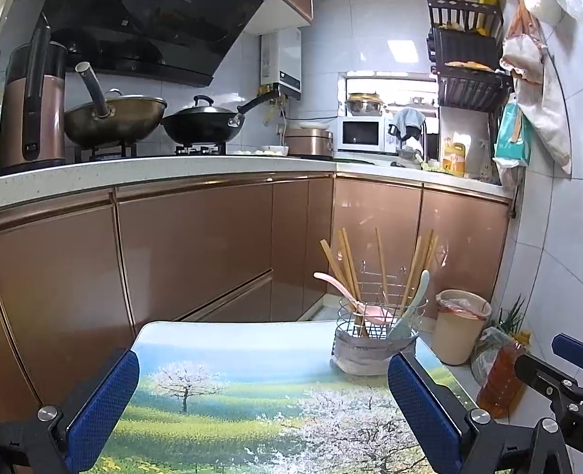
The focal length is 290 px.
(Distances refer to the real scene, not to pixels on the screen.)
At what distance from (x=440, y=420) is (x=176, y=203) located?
2.059 ft

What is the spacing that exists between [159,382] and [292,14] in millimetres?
1675

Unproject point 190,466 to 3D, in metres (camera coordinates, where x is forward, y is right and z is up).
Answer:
(0.258, -0.115, -0.273)

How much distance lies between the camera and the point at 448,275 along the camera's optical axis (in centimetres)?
128.5

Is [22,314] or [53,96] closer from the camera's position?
[22,314]

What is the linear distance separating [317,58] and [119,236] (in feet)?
6.46

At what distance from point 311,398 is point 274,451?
0.382 feet

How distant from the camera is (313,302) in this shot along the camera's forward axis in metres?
1.48

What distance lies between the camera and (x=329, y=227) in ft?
4.95

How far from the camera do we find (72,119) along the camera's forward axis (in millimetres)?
550

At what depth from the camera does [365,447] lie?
30.6cm

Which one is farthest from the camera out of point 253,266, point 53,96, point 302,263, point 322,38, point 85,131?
point 322,38

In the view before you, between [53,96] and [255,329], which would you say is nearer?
[53,96]

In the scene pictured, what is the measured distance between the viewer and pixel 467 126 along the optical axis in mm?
1517

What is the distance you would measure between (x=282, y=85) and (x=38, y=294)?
1736 mm

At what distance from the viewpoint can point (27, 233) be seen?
12.58 inches

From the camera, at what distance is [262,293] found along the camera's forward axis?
99.9 cm

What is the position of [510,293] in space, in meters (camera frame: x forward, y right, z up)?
(0.993, 0.952, -0.210)

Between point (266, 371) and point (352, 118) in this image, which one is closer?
point (266, 371)

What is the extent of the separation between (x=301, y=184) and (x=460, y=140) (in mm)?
1185

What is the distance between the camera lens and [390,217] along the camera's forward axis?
4.509 feet

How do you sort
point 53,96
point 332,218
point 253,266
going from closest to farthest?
point 53,96 → point 253,266 → point 332,218

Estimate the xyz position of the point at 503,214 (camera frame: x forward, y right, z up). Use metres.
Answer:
(1.098, 0.983, 0.128)
